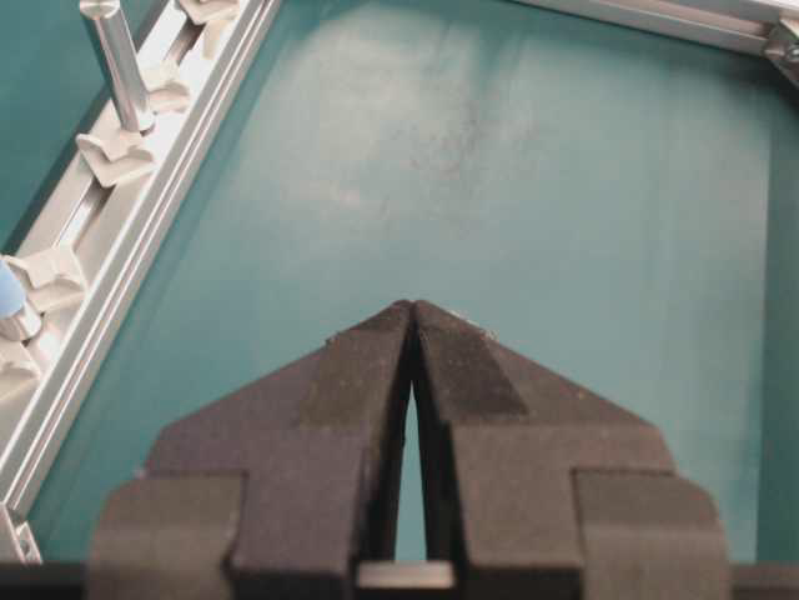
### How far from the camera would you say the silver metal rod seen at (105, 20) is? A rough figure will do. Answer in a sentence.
Seen from the camera, the silver metal rod seen at (105, 20) lies at a depth of 9 in.

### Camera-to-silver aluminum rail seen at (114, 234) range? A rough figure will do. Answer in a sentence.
The distance from the camera to the silver aluminum rail seen at (114, 234) is 10 in.

